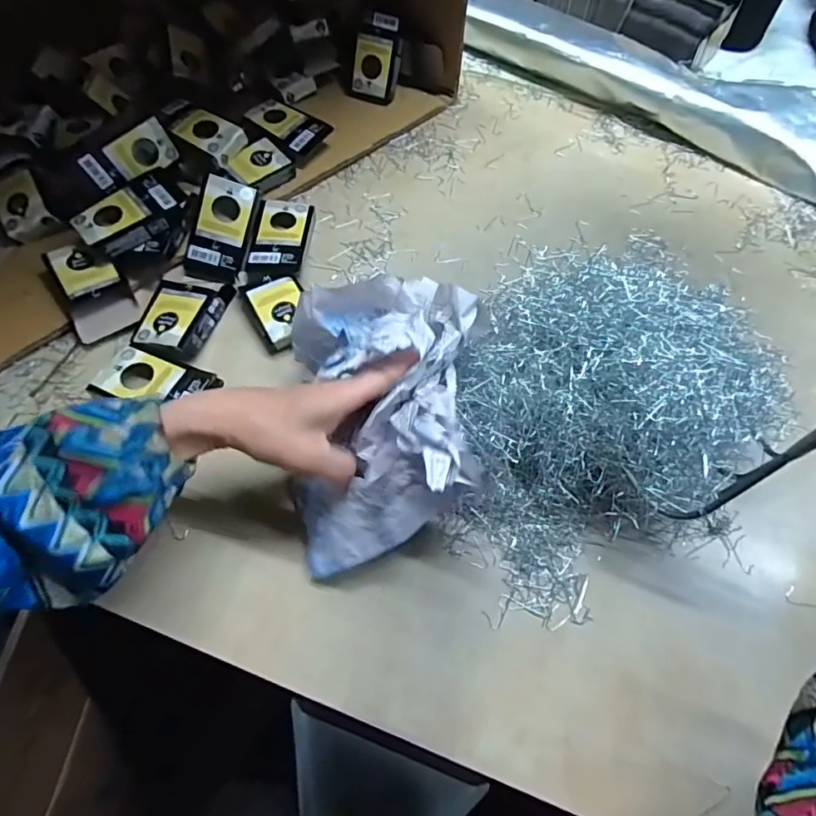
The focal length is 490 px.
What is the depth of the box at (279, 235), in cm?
51.3
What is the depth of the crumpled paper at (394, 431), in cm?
35.1
